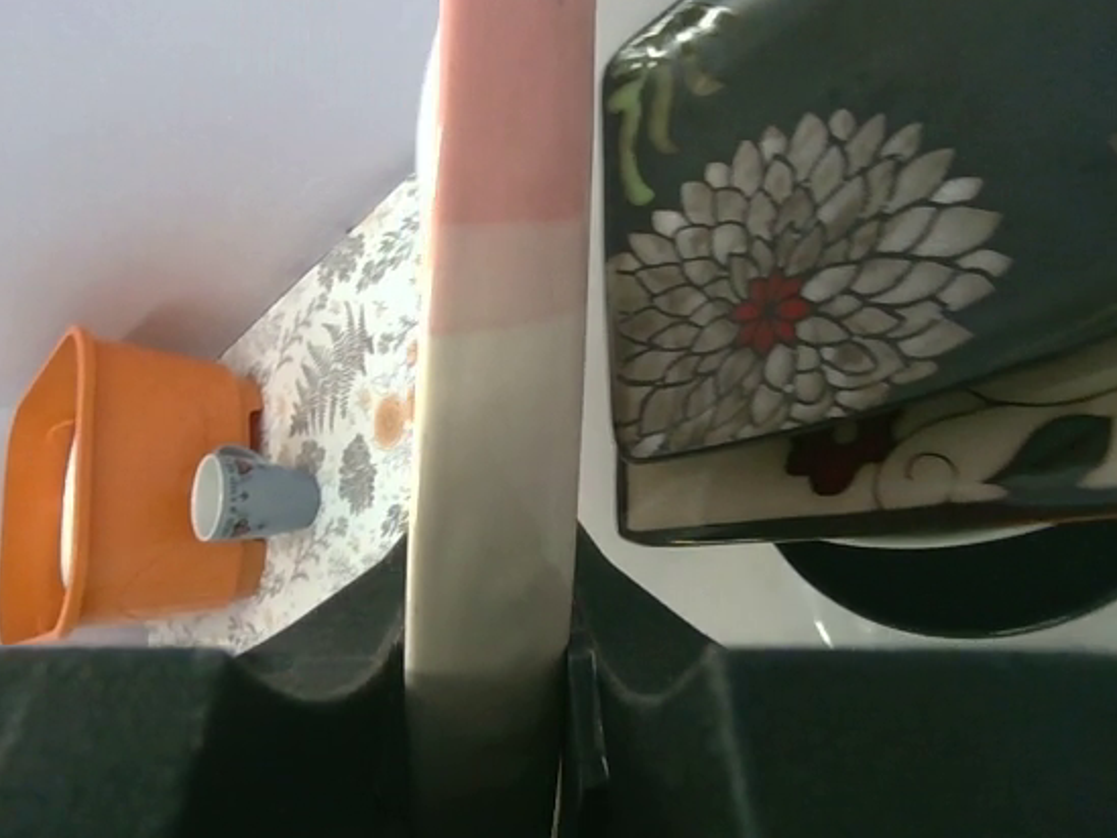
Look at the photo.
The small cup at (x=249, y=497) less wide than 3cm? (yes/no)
No.
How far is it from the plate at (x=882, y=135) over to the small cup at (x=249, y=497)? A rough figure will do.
The plate at (x=882, y=135) and the small cup at (x=249, y=497) are 51cm apart.
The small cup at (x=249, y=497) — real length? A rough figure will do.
The real-world length of the small cup at (x=249, y=497) comes to approximately 10cm.
